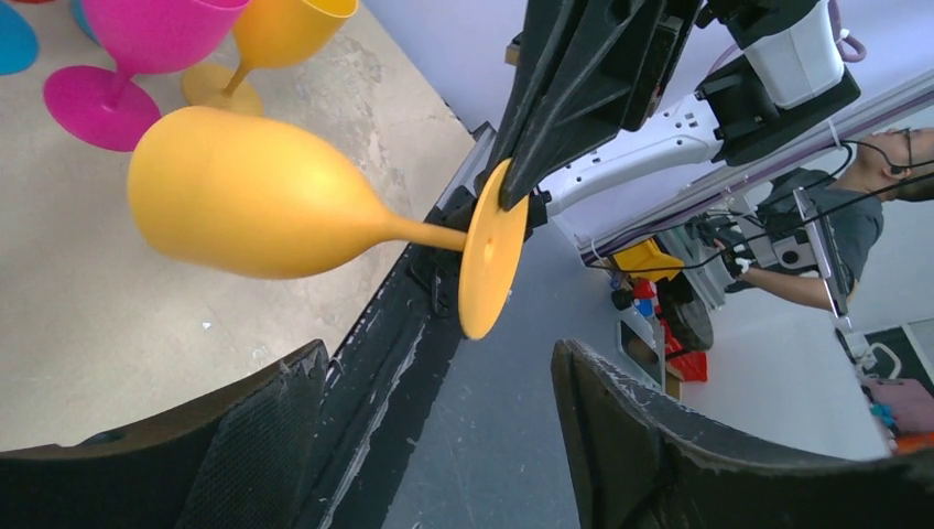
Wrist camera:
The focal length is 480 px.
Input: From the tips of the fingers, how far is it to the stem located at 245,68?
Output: That's about 38.7 centimeters.
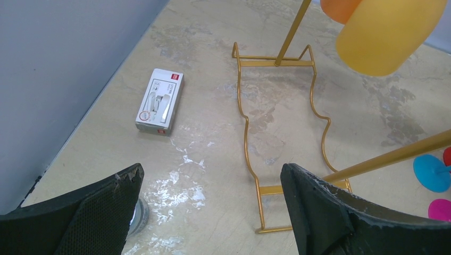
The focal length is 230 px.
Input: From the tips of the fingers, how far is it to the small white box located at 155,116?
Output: That's about 25.1 centimeters.
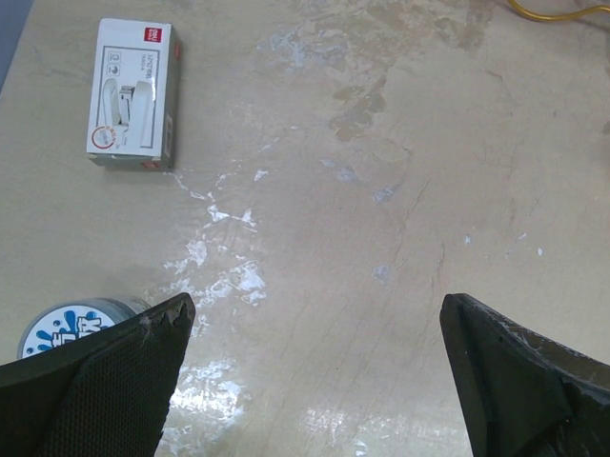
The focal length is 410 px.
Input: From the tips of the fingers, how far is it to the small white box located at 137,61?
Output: That's about 27.1 centimeters.
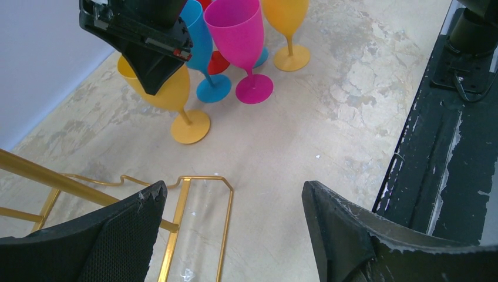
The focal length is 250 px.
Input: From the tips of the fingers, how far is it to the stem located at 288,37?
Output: That's about 38.4 centimeters.
